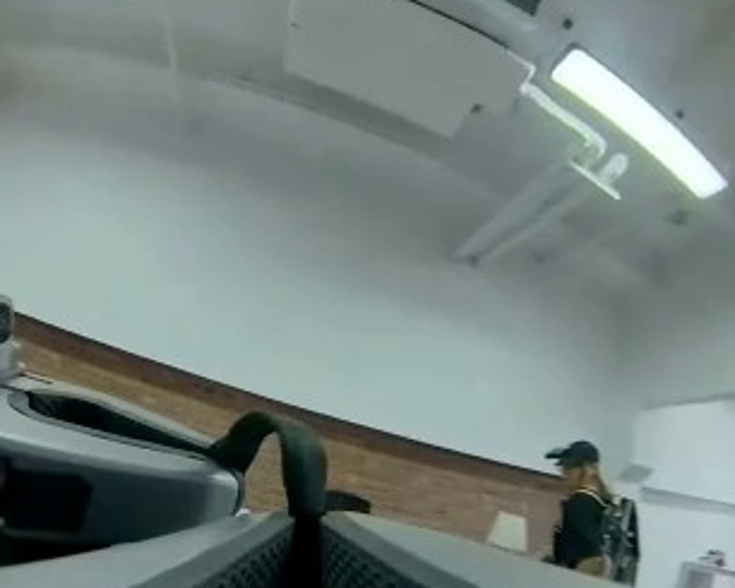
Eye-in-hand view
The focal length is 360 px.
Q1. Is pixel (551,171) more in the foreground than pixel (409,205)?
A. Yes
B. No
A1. A

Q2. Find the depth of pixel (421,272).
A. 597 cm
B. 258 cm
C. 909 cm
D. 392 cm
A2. B

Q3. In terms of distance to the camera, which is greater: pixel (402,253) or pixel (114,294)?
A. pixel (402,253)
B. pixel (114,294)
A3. A

